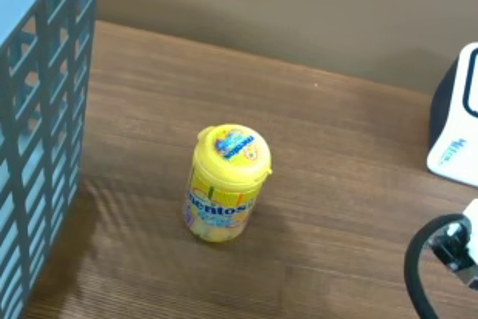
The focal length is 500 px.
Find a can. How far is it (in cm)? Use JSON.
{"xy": [232, 154], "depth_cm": 36.0}
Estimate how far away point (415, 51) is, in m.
0.57
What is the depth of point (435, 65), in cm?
57.3
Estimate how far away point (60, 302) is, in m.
0.38
